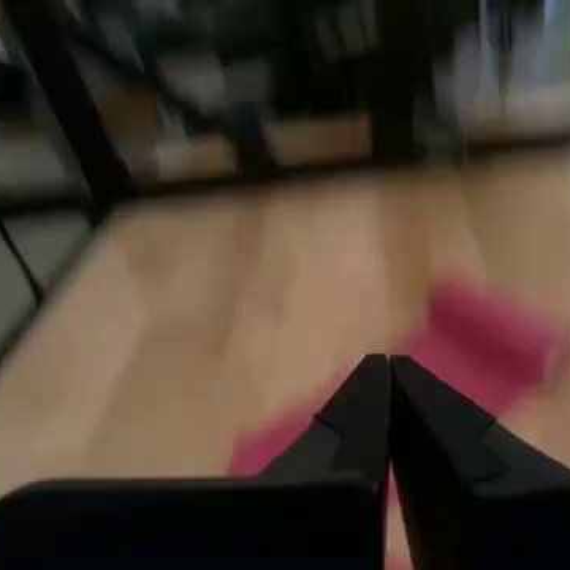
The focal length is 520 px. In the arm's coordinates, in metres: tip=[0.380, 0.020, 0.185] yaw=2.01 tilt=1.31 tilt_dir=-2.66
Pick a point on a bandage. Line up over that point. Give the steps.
Bandage: pixel (493, 342)
Spot straight below the gripper: below the picture
Gap right in the picture ≈ 0.069 m
Gap up in the picture ≈ 0.184 m
Picture right, in the arm's axes = (cos(yaw), sin(yaw)) = (cos(2.01), sin(2.01)) = (-0.425, 0.905)
Picture up, in the arm's axes = (-sin(yaw), cos(yaw)) = (-0.905, -0.425)
Move = gap right · picture right + gap up · picture up = 0.069 · (-0.425, 0.905) + 0.184 · (-0.905, -0.425) = (-0.196, -0.016) m
Target = tip + move = (0.380, 0.020) + (-0.196, -0.016) = (0.184, 0.004) m
Distance to move = √((-0.196)² + (-0.016)²) = 0.197 m
Lined up already (within 0.02 m)? 0.197 ≥ 0.02, so no
